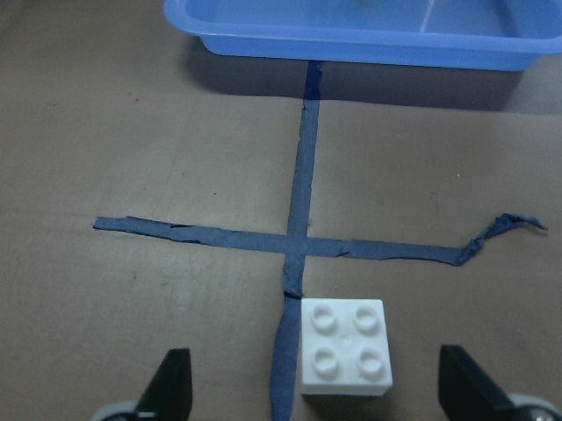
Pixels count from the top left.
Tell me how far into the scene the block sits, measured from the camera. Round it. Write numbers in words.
Six inches.
